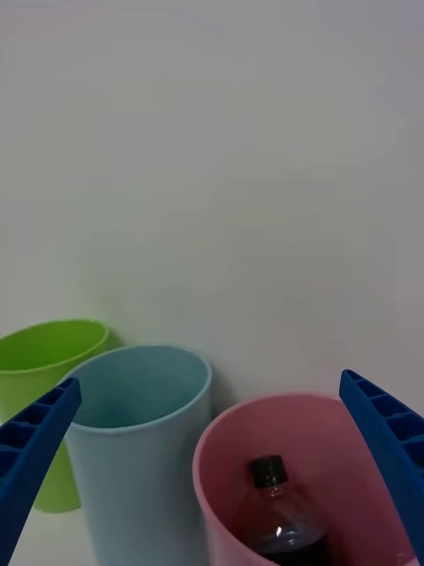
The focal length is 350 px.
width across the black cap @ (273, 470): 3 cm
viewer distance to the pink bin @ (320, 445): 32 cm
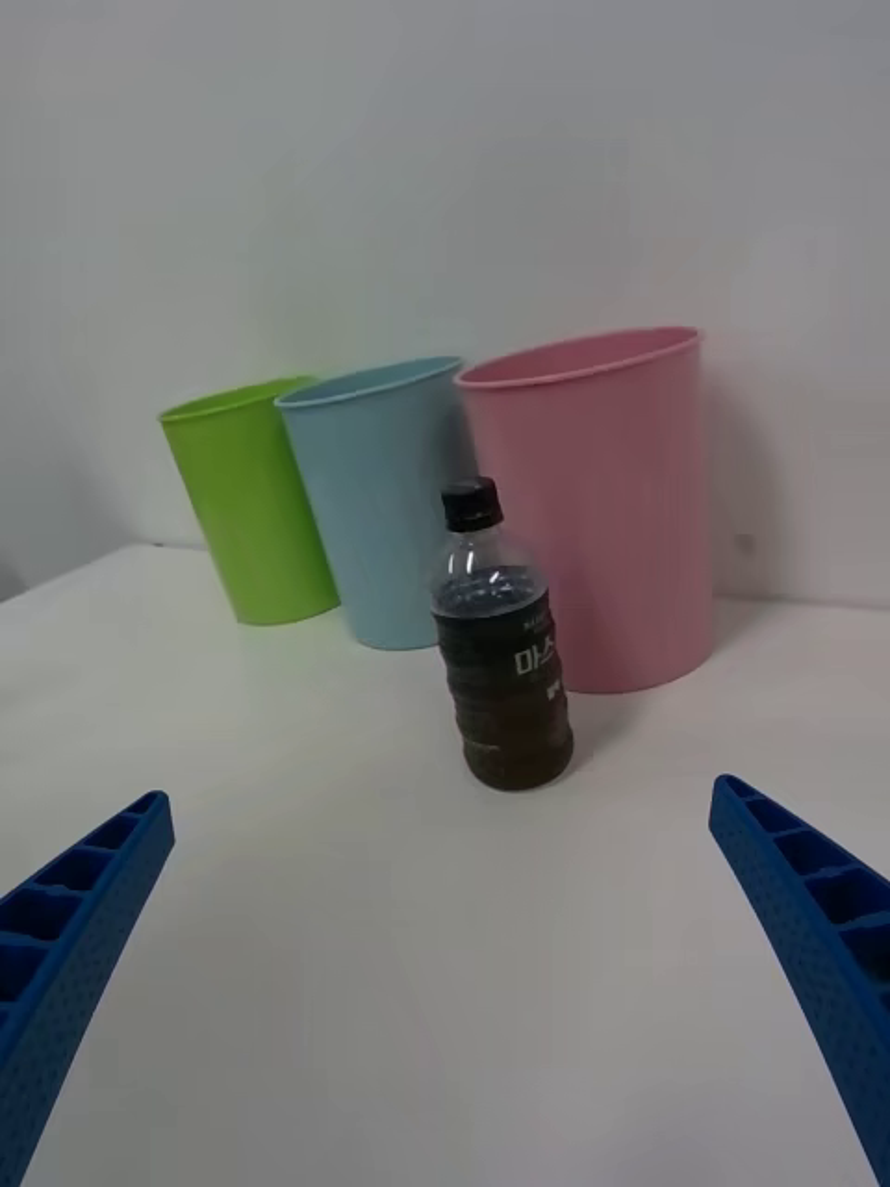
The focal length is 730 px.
width across the bottle @ (492, 620): 6 cm
viewer distance to the black cap @ (471, 505): 38 cm
